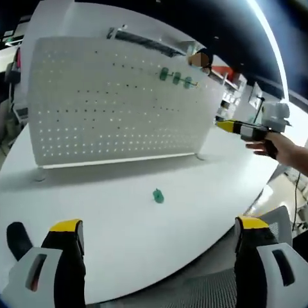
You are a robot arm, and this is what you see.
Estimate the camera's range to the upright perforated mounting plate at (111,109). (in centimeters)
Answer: ~34.7 cm
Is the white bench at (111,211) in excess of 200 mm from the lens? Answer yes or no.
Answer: yes
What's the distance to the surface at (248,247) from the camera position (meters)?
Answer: ~0.057 m
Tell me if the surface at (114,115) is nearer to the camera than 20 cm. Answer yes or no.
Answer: no
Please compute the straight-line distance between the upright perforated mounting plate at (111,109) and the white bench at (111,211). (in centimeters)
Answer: ~26.6 cm
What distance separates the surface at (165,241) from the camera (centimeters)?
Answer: ~26.2 cm
